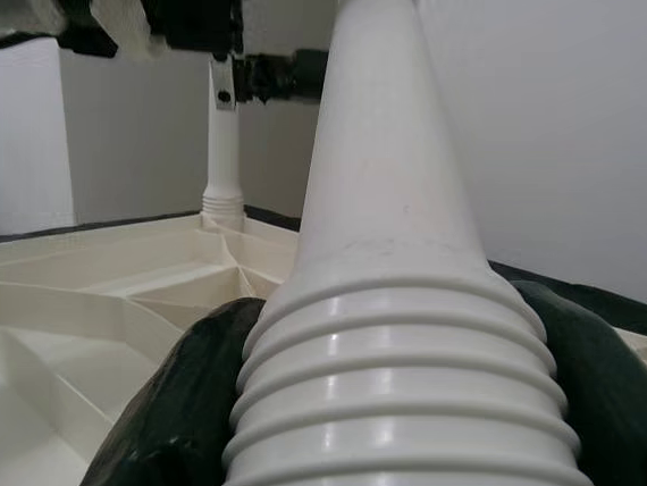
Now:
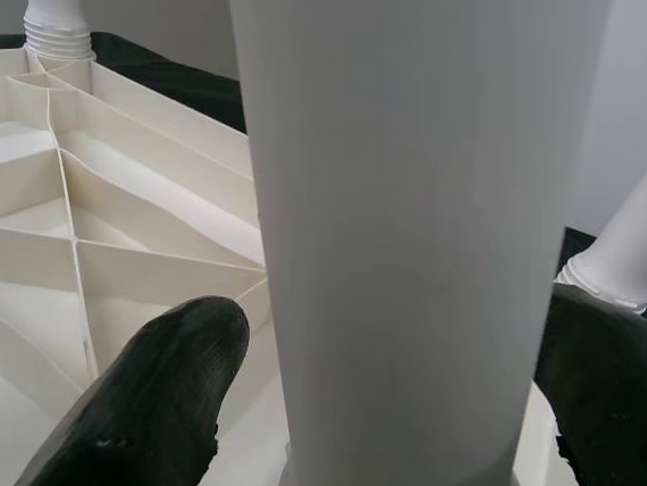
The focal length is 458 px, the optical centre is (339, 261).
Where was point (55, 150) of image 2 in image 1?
[235, 267]
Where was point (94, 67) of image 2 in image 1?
[246, 221]
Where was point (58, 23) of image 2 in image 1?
[225, 194]
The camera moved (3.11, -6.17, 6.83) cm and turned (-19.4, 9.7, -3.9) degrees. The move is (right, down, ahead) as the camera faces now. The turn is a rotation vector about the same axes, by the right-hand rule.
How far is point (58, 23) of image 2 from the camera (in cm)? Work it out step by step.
In image 1: (225, 194)
Lens distortion: small
Without the rotation = (225, 194) rotated by (19.4, -9.7, 3.9) degrees = (129, -3)
Shift in x = 129 − 58 = 71 px
Pixels from centre = 129 − 339 = -210 px
Depth = (focal length × move right − pixels from centre × move ahead) / shift = (458 × 3.11 − (-210) × 6.83) / 71 = (1424.38 − (-1434.3)) / 71 = 2858.68 / 71 = 40.3 cm
